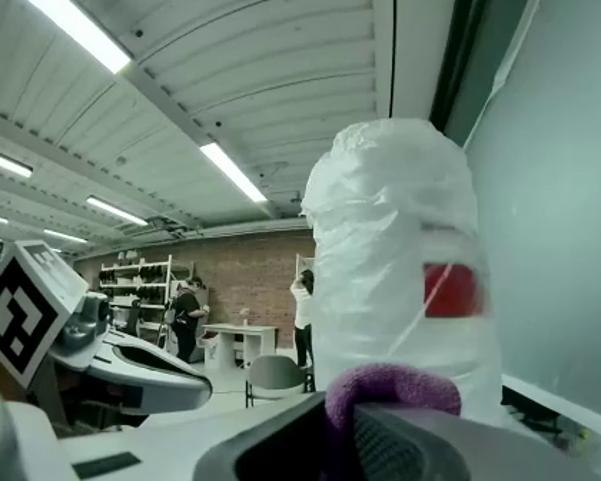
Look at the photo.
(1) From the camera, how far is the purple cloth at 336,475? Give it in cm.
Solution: 6.8
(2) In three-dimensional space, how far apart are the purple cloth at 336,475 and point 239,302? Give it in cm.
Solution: 397.6
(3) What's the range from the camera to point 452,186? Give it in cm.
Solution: 18.6
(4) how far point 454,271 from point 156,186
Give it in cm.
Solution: 395.3
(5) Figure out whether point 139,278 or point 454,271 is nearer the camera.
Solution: point 454,271
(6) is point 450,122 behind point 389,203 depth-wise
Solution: Yes.
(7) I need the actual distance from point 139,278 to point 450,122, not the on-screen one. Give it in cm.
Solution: 539.8
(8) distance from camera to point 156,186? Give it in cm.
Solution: 320.7
